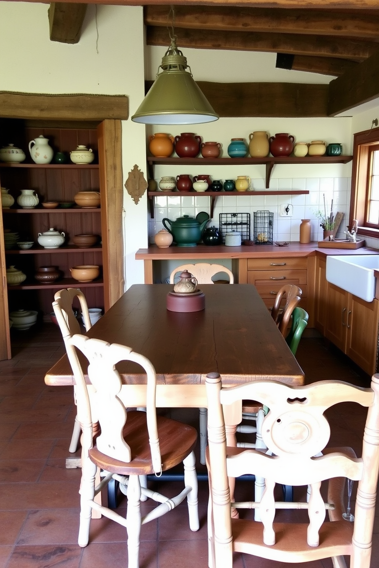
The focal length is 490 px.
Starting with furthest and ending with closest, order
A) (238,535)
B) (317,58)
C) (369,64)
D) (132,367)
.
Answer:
(317,58), (369,64), (132,367), (238,535)

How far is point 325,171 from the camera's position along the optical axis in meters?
4.96

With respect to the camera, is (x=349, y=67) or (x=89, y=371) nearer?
(x=89, y=371)

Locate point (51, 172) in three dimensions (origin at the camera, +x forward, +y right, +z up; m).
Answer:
(5.07, -1.43, 1.15)

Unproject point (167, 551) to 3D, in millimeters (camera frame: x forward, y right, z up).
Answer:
(1933, -88, -1055)

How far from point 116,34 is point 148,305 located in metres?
2.77

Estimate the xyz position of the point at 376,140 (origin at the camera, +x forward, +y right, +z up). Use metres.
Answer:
(4.36, 1.67, 1.28)

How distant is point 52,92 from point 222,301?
2.62m

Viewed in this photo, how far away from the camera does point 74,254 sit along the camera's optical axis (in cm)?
524

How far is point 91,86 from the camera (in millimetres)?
4242

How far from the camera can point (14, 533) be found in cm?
204

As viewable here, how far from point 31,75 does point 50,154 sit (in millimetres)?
737

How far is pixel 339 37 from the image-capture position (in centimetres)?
410

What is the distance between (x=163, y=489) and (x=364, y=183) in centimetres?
361

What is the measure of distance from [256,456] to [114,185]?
350 cm

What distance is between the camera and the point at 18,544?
1974 mm

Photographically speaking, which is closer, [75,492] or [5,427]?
[75,492]

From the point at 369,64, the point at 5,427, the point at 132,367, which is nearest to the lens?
the point at 132,367

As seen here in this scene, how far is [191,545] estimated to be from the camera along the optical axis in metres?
1.96

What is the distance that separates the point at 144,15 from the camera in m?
4.21

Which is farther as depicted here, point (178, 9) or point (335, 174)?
point (335, 174)

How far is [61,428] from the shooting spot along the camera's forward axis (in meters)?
2.97

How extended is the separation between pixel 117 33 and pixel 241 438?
3492mm
